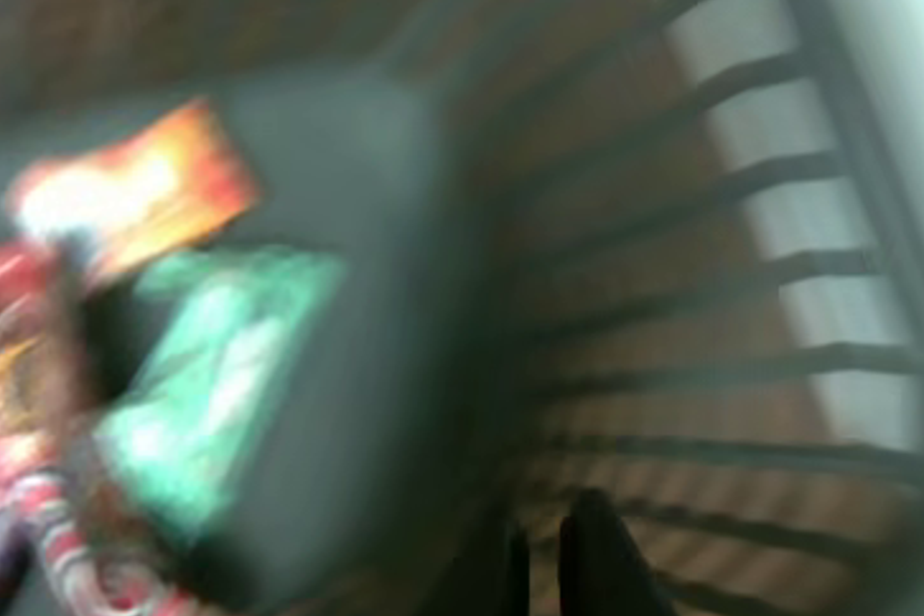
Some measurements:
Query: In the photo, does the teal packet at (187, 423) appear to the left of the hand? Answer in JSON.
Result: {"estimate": true}
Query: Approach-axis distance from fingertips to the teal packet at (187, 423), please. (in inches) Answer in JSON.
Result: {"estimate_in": 8.4}
